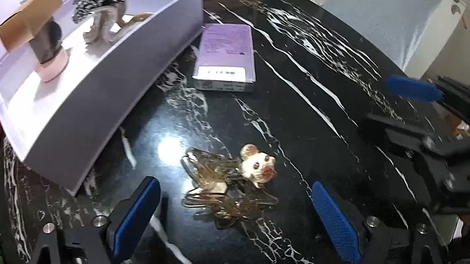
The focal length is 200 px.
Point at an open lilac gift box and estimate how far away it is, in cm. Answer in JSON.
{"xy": [103, 97], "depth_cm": 12.1}
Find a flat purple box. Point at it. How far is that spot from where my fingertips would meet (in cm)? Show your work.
Where the fingertips would meet: pixel (233, 174), depth ≈ 13.1 cm
Flat purple box: pixel (225, 58), depth ≈ 17.4 cm
Forward = object depth - fingertip depth = 17.4 - 13.1 = 4.3 cm
Right of the fingertips ≈ -0.8 cm
Down from the fingertips ≈ -9.2 cm
Total distance = √(forward² + right² + down²) = √(4.3² + (-0.8)² + (-9.2)²) = 10.2 cm
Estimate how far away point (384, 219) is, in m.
0.116
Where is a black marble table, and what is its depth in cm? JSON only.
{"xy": [301, 113], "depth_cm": 16.6}
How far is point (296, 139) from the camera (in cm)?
15.2
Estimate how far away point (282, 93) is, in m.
0.176
